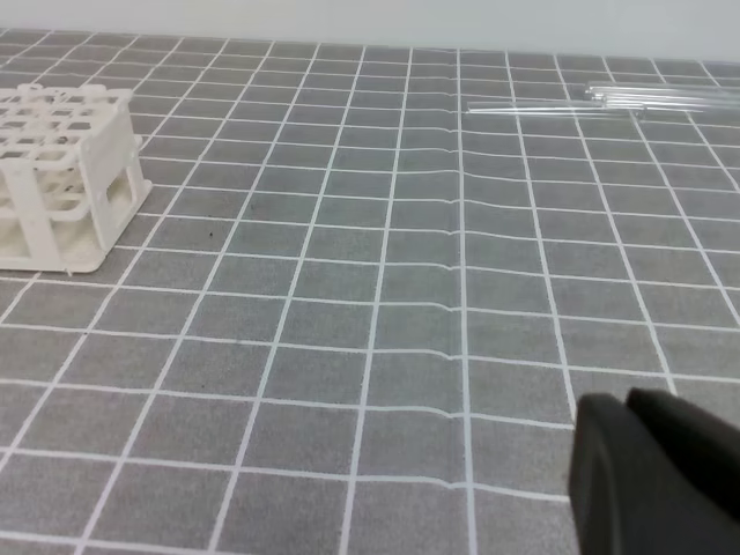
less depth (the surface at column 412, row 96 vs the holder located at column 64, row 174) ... The holder located at column 64, row 174
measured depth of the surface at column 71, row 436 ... 29.7 cm
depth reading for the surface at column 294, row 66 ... 66.1 cm
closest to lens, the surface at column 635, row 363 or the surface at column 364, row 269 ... The surface at column 635, row 363
